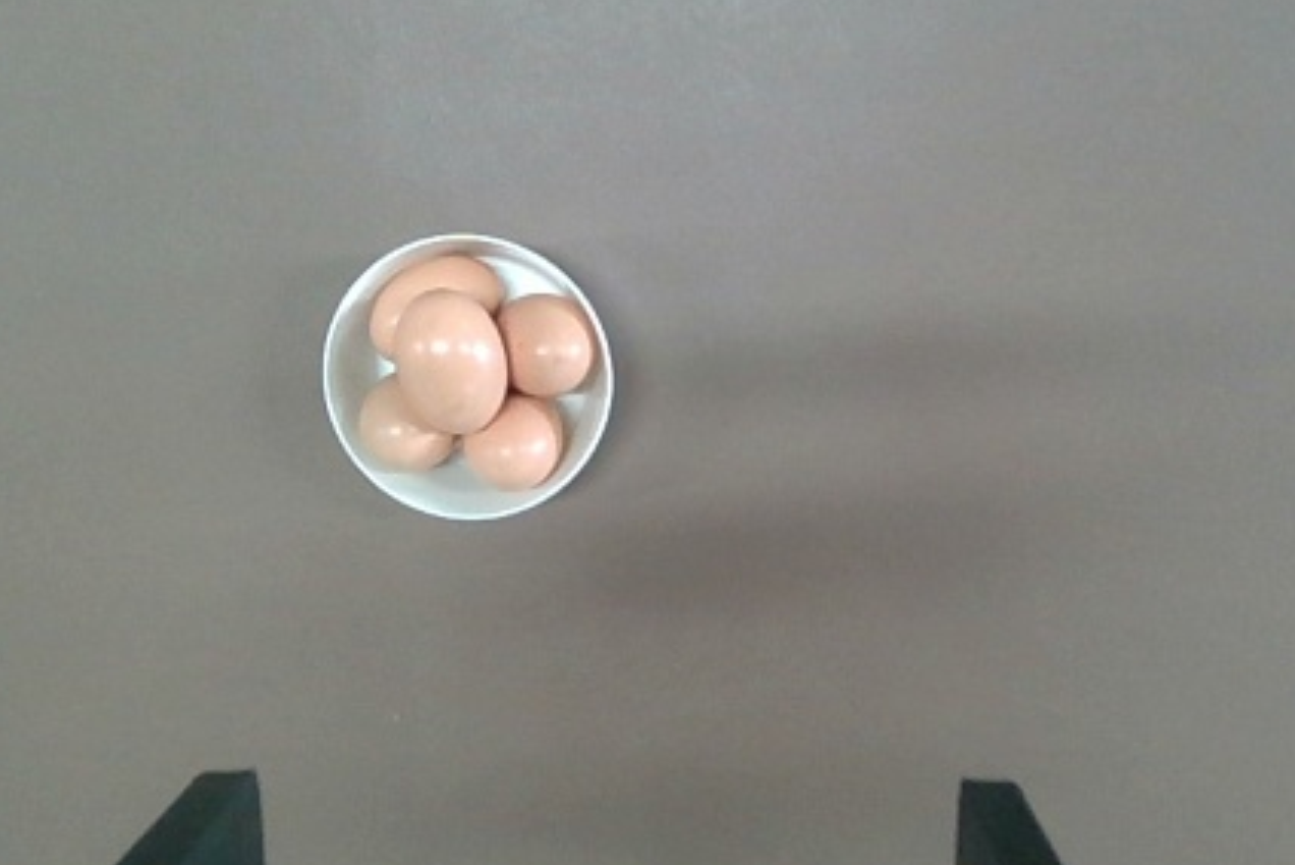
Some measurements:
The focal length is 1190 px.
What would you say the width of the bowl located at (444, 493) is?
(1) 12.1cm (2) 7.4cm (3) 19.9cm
1
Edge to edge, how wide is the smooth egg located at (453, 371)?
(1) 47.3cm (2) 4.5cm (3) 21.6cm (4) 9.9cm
2
